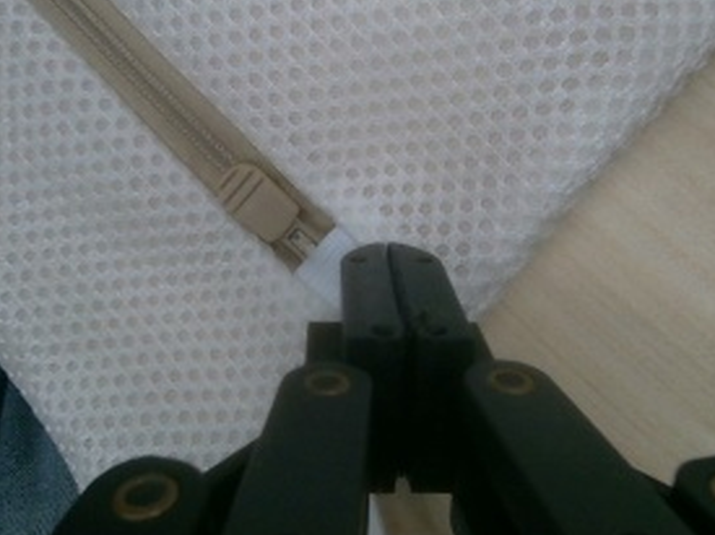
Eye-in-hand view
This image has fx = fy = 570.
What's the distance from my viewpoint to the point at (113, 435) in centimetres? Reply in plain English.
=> 10.0 centimeters.
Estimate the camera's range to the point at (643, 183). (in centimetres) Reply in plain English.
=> 11.2 centimeters.
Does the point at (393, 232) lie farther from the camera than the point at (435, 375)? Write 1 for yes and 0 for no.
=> 1
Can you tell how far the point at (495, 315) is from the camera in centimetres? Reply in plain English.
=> Its depth is about 11.2 centimeters.
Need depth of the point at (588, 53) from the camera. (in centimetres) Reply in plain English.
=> 10.8 centimeters.
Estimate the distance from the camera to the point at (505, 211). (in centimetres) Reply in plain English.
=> 11.2 centimeters or so.
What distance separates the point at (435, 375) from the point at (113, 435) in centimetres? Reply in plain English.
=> Around 6.4 centimeters, point to point.
